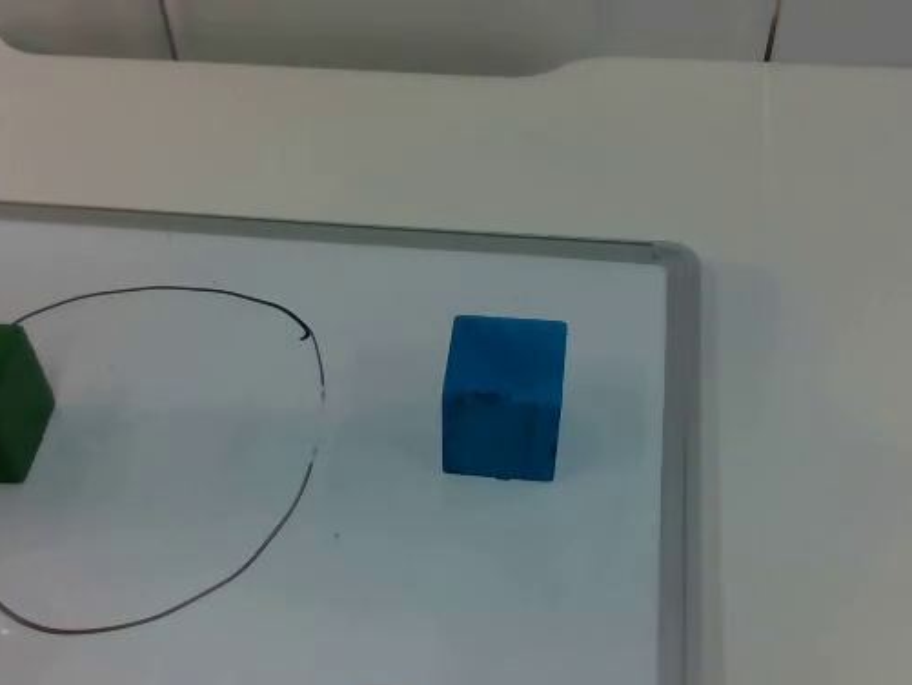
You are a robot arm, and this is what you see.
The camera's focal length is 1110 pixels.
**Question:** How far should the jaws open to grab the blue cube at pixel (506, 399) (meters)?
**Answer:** 0.048

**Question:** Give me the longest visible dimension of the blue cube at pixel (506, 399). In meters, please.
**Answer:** 0.068

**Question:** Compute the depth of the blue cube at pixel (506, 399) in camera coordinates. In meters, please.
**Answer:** 0.444

